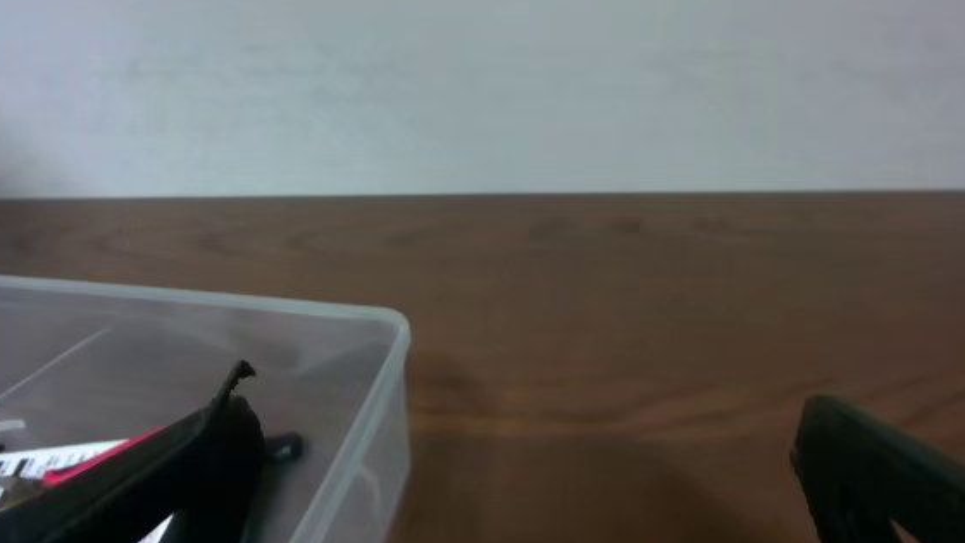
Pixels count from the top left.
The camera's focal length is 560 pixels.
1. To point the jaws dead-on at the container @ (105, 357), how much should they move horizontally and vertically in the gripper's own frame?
25.9 cm left; 13.8 cm down
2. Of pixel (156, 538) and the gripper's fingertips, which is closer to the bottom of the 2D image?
Pixel (156, 538)
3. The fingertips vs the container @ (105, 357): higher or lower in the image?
Lower
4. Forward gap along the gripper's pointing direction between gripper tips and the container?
Around 20.6 cm
